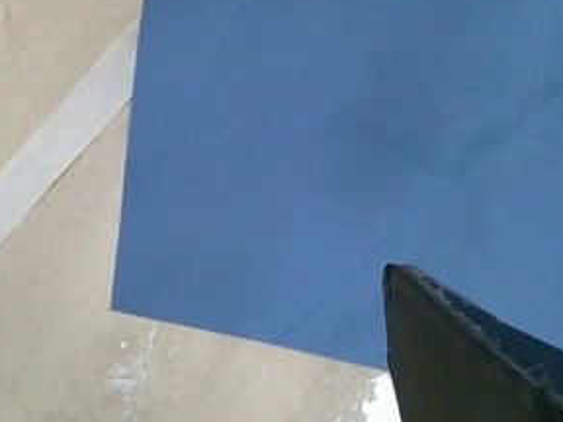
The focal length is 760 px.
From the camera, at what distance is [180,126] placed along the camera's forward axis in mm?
356

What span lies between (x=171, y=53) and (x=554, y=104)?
17.2cm

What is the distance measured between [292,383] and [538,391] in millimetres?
287

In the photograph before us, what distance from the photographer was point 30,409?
0.386m

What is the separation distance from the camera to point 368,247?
1.162 ft

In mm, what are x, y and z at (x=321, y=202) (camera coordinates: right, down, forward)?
(18, -4, 354)

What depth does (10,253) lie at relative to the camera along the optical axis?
0.377 m

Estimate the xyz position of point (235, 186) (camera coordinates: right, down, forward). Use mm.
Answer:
(-22, -12, 358)

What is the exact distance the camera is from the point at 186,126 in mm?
356

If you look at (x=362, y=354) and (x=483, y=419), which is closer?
(x=483, y=419)

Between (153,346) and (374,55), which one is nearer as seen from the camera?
(374,55)

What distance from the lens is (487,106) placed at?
340 millimetres

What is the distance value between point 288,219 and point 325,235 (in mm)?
18

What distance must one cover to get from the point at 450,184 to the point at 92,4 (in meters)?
0.188

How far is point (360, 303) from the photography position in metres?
0.358

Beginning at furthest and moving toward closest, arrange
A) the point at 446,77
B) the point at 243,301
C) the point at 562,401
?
1. the point at 243,301
2. the point at 446,77
3. the point at 562,401

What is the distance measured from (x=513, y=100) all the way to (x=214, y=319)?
16.9 centimetres

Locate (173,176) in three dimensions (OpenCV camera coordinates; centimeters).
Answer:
(-5.2, -1.6, 36.0)

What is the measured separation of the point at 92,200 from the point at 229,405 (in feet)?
0.390

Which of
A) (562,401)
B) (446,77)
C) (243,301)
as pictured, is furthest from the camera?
(243,301)

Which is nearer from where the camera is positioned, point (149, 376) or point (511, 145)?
point (511, 145)

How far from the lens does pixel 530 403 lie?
0.284ft

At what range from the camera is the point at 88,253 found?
0.372m
